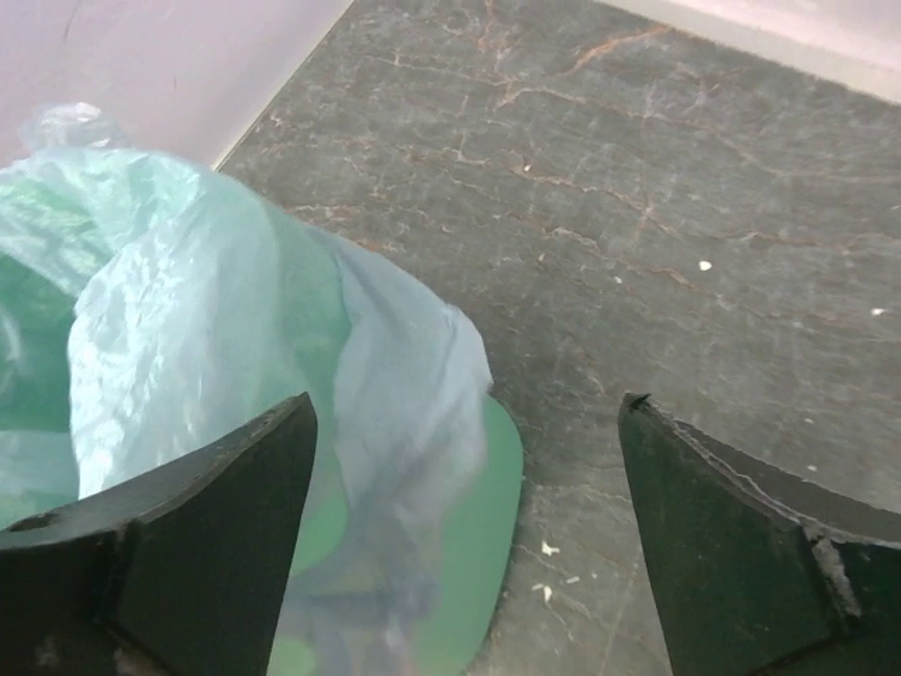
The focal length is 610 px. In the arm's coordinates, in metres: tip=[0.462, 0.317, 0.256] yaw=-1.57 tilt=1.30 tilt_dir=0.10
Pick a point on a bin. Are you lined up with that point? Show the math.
Bin: at (499, 472)
Where the gripper would land if lowered straight down: (621, 516)
Offset right in the image: about -0.068 m
Offset up in the image: about 0.027 m
Image right, in the arm's axes = (cos(yaw), sin(yaw)) = (cos(-1.57), sin(-1.57)) = (0.001, -1.000)
Image up, in the arm's axes = (-sin(yaw), cos(yaw)) = (1.000, 0.001)
Move = offset right * image right + offset up * image up = -0.068 * (0.001, -1.000) + 0.027 * (1.000, 0.001) = (0.027, 0.068) m
New position = tip + move = (0.462, 0.317) + (0.027, 0.068) = (0.489, 0.385) m
Distance to move = sqrt(0.027^2 + 0.068^2) = 0.073 m
Lined up (within 0.02 m)? 0.073 >= 0.02, so no
